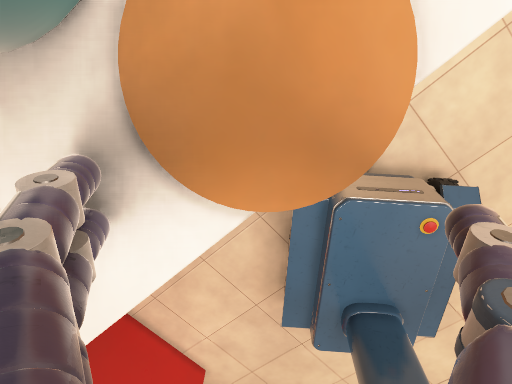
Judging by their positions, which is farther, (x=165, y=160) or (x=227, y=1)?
(x=165, y=160)

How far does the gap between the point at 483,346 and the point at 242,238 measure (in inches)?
46.01

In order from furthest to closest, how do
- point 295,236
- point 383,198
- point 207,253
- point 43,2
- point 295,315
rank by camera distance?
point 207,253
point 295,315
point 295,236
point 383,198
point 43,2

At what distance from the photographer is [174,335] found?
1460mm

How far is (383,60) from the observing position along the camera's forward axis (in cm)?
10.6

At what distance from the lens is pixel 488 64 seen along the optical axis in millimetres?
927

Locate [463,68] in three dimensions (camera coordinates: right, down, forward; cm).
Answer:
(59.4, -35.4, 93.5)

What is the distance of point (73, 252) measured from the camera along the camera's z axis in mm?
105

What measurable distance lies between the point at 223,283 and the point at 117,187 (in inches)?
48.71

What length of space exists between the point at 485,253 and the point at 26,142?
16.8 centimetres

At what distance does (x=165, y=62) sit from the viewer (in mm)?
110

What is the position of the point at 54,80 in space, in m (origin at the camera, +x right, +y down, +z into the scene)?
(-0.075, -0.042, 0.122)

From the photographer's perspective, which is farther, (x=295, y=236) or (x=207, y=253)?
(x=207, y=253)

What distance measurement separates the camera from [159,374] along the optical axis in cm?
135.0

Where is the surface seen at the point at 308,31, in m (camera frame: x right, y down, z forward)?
(0.017, -0.051, 0.104)

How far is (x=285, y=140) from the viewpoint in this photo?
119 millimetres

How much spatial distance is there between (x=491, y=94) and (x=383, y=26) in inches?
43.51

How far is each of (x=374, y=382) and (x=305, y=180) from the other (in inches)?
32.22

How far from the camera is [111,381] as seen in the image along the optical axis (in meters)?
1.186

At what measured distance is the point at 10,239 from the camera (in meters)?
0.069

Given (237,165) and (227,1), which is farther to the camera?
(237,165)

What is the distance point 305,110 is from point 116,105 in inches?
2.82

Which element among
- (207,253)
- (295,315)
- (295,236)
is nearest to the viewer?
(295,236)
